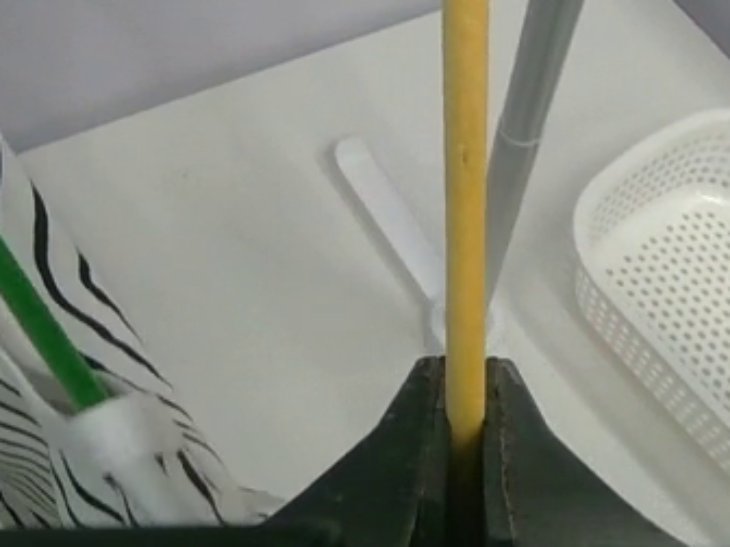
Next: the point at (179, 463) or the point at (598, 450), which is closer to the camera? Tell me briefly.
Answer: The point at (179, 463), by the look of it.
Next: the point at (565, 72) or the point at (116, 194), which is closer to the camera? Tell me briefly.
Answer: The point at (116, 194), by the look of it.
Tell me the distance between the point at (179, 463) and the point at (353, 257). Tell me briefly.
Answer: Close to 51.3 centimetres.
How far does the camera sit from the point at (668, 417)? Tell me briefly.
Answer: 61.2 centimetres.
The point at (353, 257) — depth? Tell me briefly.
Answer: I'd say 66.5 centimetres.
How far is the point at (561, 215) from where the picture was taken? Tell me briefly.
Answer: The depth is 70.1 centimetres.
